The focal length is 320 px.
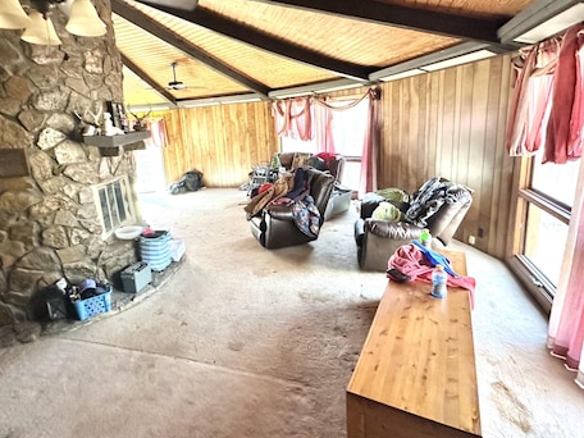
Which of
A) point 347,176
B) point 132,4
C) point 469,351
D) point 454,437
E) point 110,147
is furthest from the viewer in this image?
point 347,176

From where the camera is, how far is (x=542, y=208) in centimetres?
295

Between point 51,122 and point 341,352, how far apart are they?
287 centimetres

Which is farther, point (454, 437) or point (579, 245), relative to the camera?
point (579, 245)

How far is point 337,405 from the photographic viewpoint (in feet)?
6.52

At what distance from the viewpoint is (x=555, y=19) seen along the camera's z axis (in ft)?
6.82

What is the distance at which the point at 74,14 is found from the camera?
1.23 meters

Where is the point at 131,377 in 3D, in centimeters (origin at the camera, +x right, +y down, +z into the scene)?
(-108, 104, 217)

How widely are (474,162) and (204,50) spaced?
4.07 metres

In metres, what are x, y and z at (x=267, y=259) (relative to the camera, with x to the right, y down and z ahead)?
(-0.33, 0.46, 3.92)

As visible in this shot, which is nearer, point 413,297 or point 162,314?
point 413,297

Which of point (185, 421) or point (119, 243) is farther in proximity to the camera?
point (119, 243)

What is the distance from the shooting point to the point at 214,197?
279 inches

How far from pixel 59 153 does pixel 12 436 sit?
1.93m

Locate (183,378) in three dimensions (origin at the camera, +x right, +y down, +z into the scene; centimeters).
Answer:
(-72, 103, 216)

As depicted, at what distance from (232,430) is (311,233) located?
263 centimetres

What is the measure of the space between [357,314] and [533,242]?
2028 millimetres

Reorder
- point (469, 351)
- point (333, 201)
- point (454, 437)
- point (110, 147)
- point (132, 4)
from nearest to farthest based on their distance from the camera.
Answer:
point (454, 437) → point (469, 351) → point (110, 147) → point (132, 4) → point (333, 201)

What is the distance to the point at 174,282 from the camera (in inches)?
132

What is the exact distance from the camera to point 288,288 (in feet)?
10.6

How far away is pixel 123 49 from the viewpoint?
15.4 feet

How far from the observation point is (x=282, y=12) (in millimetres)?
2969

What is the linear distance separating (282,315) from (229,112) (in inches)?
237
